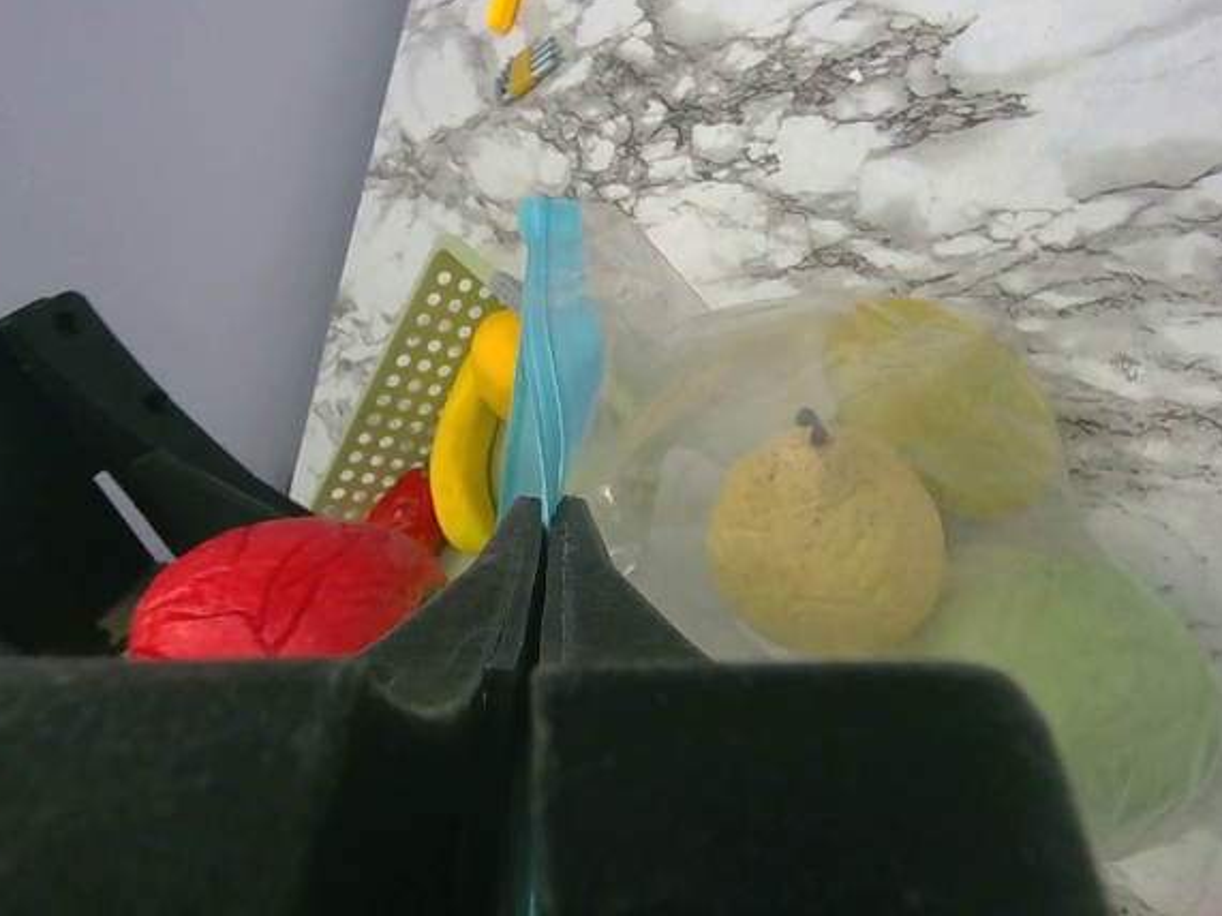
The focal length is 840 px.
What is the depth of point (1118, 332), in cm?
31.7
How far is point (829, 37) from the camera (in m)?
0.427
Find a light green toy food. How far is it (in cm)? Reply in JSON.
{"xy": [1122, 681], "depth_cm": 25.2}
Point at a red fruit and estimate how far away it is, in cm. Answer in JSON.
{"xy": [309, 585], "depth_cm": 17.2}
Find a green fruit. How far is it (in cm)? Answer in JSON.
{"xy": [917, 371], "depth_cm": 29.7}
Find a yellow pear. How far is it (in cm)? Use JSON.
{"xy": [827, 531], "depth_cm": 23.8}
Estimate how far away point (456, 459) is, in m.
0.533
